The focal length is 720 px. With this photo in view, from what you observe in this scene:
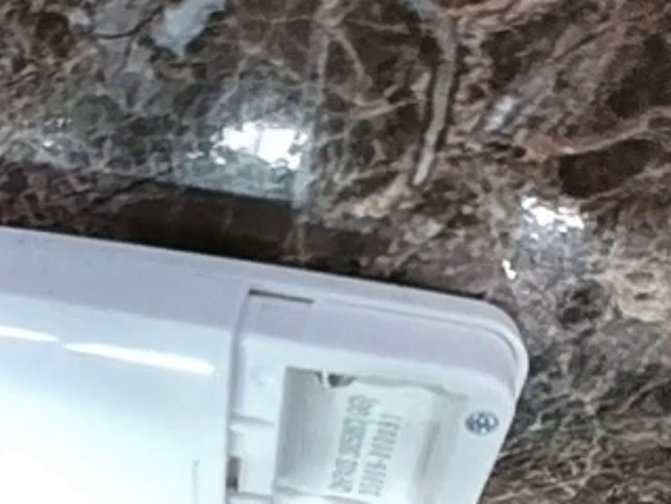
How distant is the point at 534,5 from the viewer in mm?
71

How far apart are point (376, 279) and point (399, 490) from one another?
0.099 ft

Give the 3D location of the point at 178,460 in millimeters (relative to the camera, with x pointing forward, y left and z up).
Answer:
(90, 20, -27)

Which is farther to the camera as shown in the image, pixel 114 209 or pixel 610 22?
pixel 114 209

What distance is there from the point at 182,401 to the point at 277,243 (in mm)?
23

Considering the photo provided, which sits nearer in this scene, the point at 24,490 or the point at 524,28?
the point at 524,28

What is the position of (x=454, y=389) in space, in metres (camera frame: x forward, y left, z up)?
(0.083, -0.014, -0.016)

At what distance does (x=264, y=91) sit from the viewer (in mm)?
81

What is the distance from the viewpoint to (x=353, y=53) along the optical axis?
0.08m

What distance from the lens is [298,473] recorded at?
0.317 feet

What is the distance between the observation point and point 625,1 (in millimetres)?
69

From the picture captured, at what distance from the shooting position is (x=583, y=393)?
97 millimetres

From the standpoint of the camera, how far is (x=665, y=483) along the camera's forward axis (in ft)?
0.34

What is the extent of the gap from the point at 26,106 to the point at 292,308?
1.68 inches

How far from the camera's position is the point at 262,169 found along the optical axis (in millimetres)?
86

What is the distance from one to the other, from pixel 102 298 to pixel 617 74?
6.4 centimetres

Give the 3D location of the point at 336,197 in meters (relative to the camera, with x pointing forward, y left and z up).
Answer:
(0.087, 0.000, 0.007)

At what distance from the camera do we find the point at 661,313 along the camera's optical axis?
3.48 inches

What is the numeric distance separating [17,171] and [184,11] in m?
0.03
